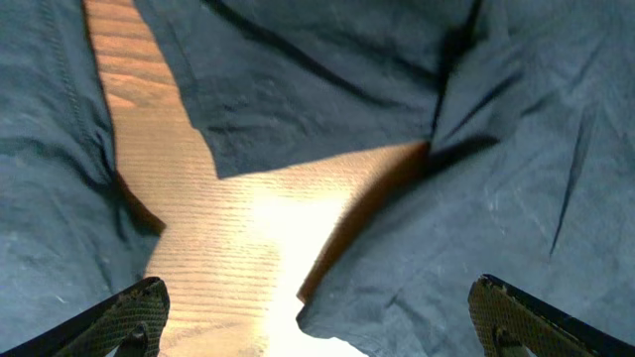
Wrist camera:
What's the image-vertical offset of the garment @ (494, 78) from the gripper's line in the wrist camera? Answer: up: 3.6 cm
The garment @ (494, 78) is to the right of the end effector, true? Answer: yes
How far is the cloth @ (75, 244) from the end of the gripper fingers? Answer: 21.7 cm
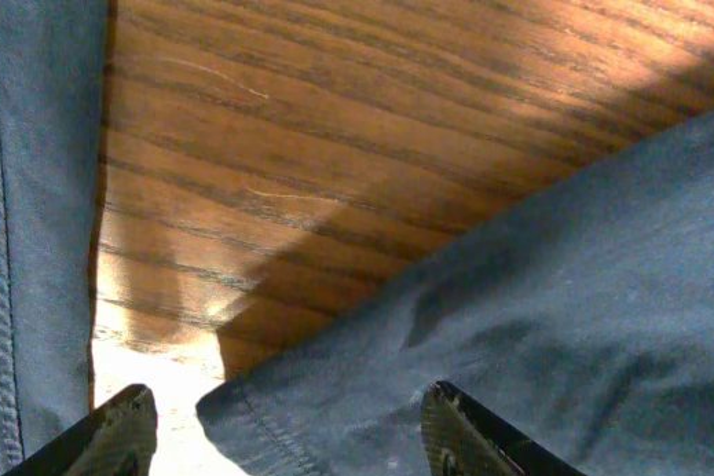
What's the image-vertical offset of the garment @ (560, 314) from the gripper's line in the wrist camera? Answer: up: 0.6 cm
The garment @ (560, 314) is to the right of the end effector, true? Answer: yes
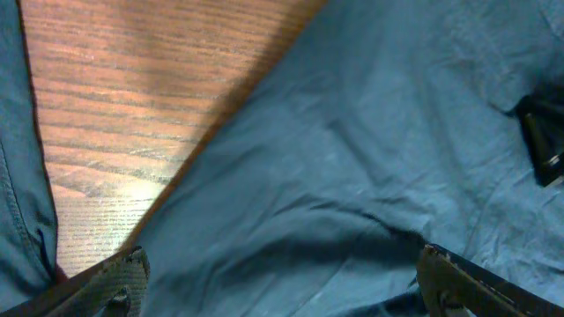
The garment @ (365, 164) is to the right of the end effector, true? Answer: yes
